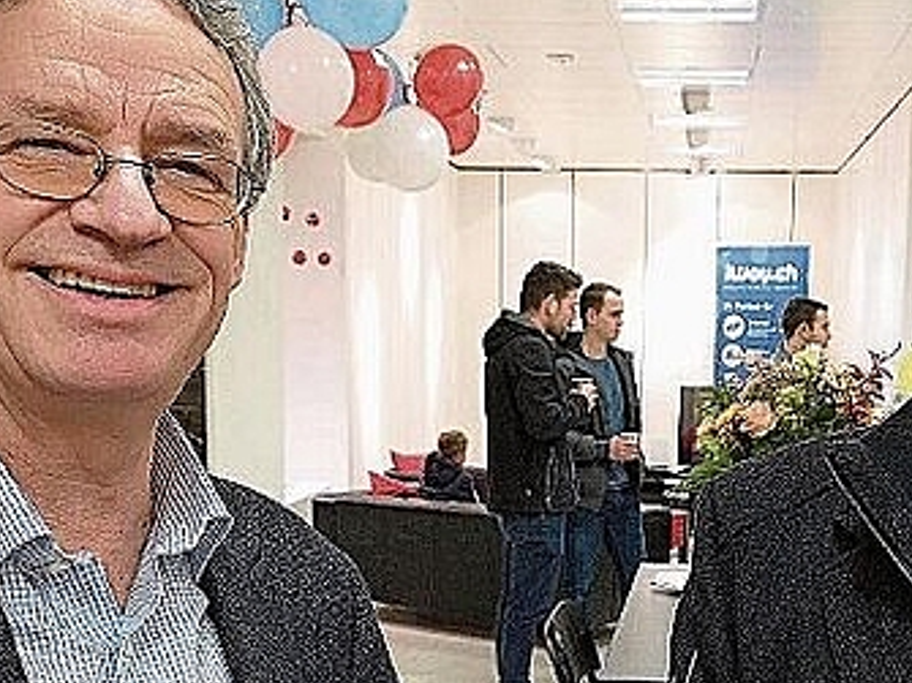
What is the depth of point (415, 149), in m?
6.58
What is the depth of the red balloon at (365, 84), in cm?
600.8
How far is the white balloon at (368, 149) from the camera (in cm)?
664.5
